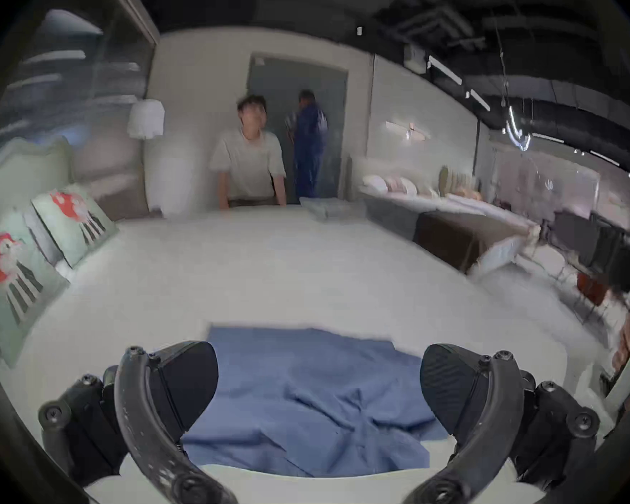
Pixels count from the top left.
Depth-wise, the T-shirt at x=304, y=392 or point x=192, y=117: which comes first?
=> The T-shirt at x=304, y=392.
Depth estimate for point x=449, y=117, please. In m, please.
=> 3.129m.
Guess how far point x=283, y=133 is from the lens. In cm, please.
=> 240.2cm.
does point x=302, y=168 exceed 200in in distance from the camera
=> No.
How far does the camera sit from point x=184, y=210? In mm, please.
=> 2248mm.
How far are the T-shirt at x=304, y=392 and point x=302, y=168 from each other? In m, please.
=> 2.227m.
